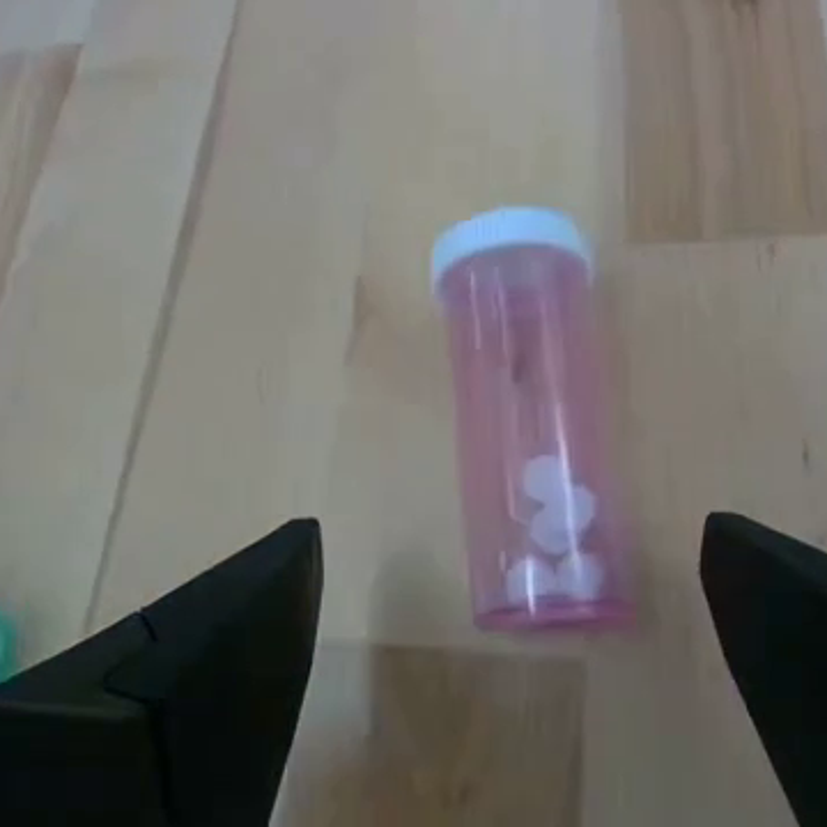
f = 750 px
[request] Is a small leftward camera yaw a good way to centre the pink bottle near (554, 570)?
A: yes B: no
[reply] B: no
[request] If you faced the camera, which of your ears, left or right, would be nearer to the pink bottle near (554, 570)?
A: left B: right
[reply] A: left
